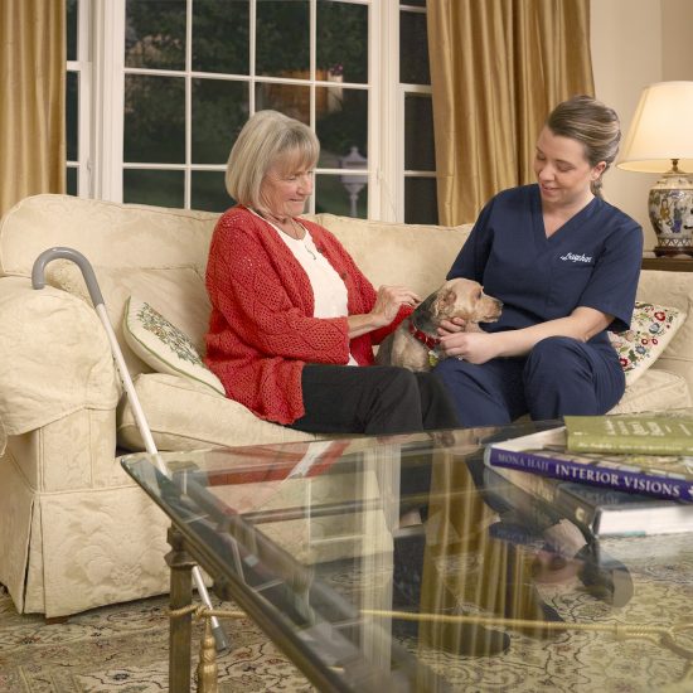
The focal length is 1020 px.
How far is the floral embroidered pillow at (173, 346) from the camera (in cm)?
242.4
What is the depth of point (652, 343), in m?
2.98
